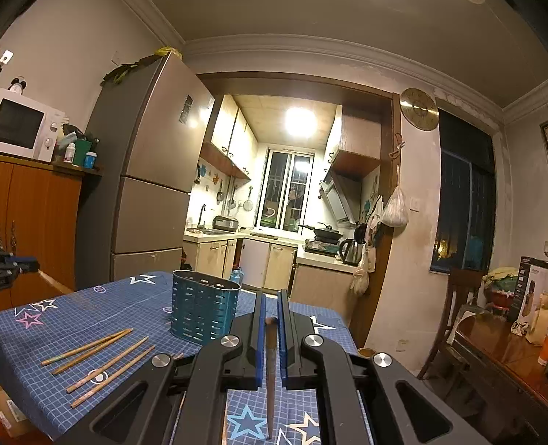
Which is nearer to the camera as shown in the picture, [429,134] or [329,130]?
[429,134]

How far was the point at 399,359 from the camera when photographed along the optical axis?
1.265 metres

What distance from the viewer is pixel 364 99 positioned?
1.481 metres

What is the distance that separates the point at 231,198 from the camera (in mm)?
3687

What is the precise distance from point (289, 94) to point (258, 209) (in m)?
2.310

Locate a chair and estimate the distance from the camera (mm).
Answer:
(457, 299), 1188 mm

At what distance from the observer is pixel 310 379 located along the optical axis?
6.0 cm

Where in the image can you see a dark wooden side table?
[508, 353]

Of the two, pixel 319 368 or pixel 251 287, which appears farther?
pixel 251 287

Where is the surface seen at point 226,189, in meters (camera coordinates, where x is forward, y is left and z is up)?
(3.577, 0.767, 0.534)

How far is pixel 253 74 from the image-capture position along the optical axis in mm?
1487

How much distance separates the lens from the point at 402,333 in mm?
1274

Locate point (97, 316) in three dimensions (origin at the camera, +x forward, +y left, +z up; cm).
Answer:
(37.3, 41.4, -21.3)

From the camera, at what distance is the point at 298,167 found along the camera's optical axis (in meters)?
3.740

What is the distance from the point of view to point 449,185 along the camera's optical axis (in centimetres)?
133.8

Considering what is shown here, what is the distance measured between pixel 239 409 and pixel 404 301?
4.701ft

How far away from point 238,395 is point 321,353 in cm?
31.9

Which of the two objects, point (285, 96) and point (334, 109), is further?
point (334, 109)

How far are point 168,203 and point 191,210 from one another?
1.511 meters
